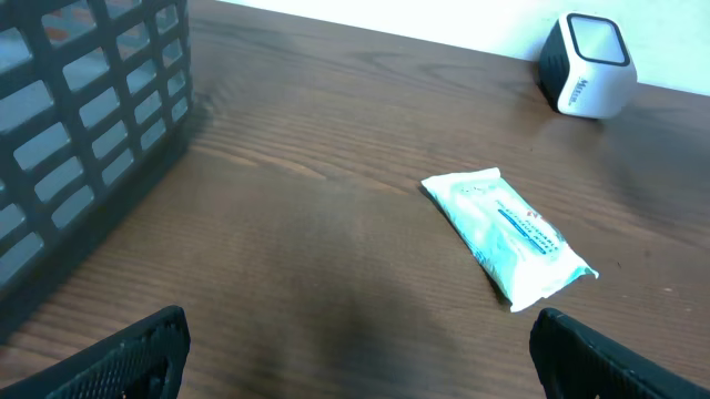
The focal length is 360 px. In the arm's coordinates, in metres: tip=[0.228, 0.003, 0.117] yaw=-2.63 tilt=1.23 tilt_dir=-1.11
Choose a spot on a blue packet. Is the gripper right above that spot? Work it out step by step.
Blue packet: at (526, 256)
Going straight down, the gripper lands: below the picture
Gap right in the picture ≈ 0.133 m
Gap up in the picture ≈ 0.102 m
Picture right, in the arm's axes = (cos(yaw), sin(yaw)) = (cos(-2.63), sin(-2.63)) = (-0.872, -0.490)
Picture up, in the arm's axes = (-sin(yaw), cos(yaw)) = (0.490, -0.872)
Move = gap right × picture right + gap up × picture up = 0.133 × (-0.872, -0.490) + 0.102 × (0.490, -0.872) = (-0.066, -0.154) m
New position = tip + move = (0.228, 0.003) + (-0.066, -0.154) = (0.162, -0.151) m
Distance to move = √((-0.066)² + (-0.154)²) = 0.168 m
Lined up (within 0.02 m)? 0.168 ≥ 0.02, so no
